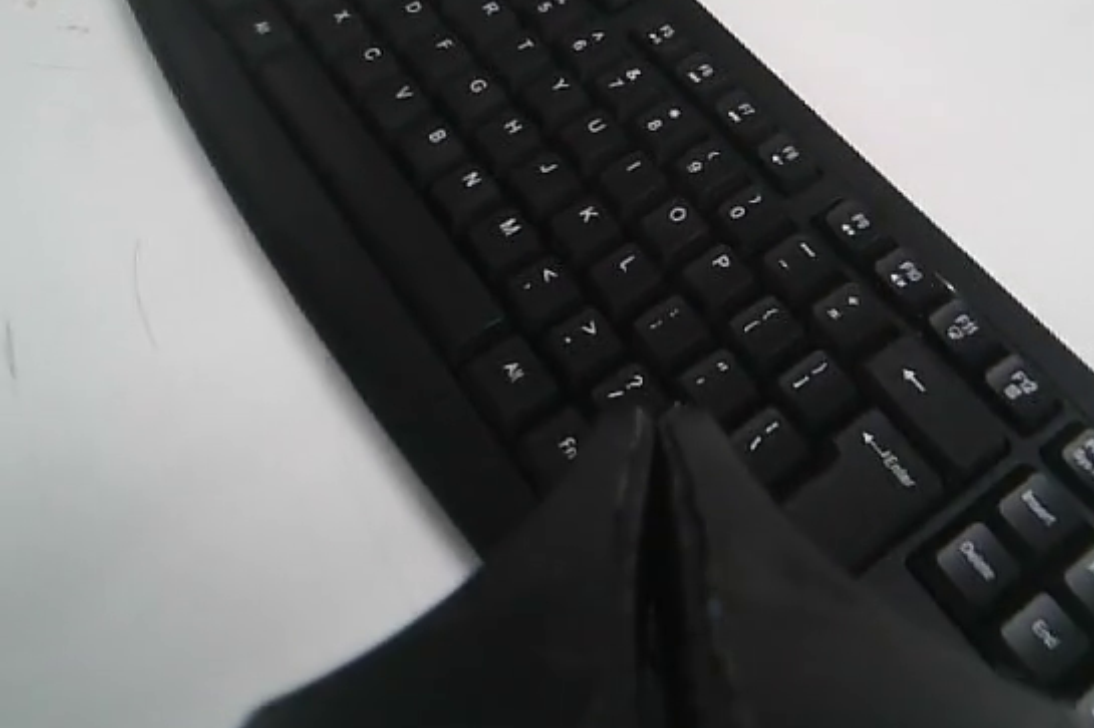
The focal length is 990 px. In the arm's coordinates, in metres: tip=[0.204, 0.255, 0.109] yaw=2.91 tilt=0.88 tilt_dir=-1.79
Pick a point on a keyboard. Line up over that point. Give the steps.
Keyboard: at (532, 193)
Going straight down, the gripper lands at: (641, 656)
Error right in the image ≈ -0.030 m
Error up in the image ≈ 0.115 m
Image right, in the arm's axes = (cos(yaw), sin(yaw)) = (cos(2.91), sin(2.91)) = (-0.973, 0.230)
Image up, in the arm's axes = (-sin(yaw), cos(yaw)) = (-0.230, -0.973)
Move = error right × image right + error up × image up = -0.030 × (-0.973, 0.230) + 0.115 × (-0.230, -0.973) = (0.003, -0.119) m
Goal = tip + move = (0.204, 0.255) + (0.003, -0.119) = (0.207, 0.136) m
Length of the move = √(0.003² + (-0.119)²) = 0.119 m
Lined up before the move (within 0.02 m)? 0.119 ≥ 0.02, so no
